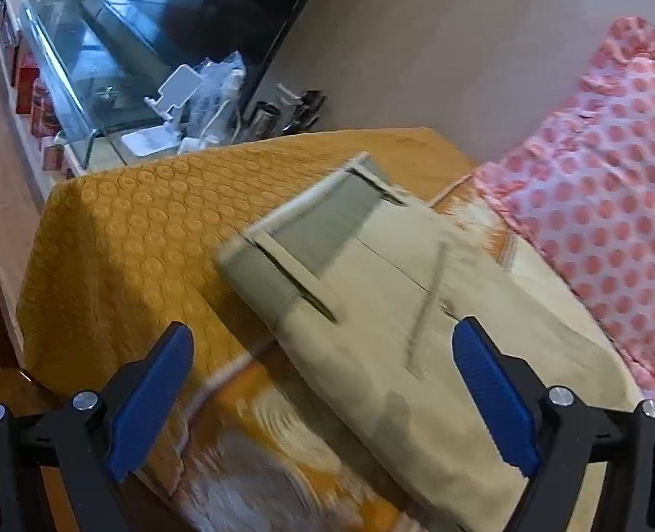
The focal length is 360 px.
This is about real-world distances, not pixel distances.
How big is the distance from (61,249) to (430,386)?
0.681ft

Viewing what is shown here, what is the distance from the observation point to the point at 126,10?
2.368ft

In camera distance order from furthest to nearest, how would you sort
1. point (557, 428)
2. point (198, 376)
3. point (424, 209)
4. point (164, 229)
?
point (424, 209) → point (164, 229) → point (198, 376) → point (557, 428)

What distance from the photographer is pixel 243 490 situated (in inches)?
5.20

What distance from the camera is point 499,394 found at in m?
0.079

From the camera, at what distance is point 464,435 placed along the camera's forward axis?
0.148 meters

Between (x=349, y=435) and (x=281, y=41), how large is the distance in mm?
628

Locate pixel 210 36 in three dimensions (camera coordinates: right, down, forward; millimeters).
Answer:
(-242, -462, 604)

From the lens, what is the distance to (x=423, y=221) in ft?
0.878

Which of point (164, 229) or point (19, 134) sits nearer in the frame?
point (164, 229)

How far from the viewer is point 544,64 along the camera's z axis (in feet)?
1.562

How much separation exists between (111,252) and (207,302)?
48 mm

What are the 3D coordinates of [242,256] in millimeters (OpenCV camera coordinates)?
(-38, -4, 157)

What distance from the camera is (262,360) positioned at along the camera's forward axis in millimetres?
147

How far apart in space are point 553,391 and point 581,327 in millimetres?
426

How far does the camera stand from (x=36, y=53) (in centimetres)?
65.4

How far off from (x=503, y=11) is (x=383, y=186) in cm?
51.6

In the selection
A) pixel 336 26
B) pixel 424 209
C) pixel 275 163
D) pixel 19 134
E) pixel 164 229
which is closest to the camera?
pixel 164 229

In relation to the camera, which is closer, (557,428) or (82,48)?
(557,428)

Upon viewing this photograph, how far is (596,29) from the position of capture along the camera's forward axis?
39.4 centimetres

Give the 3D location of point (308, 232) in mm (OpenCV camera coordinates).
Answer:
(-10, -17, 190)

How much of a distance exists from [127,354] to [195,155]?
4.85 inches
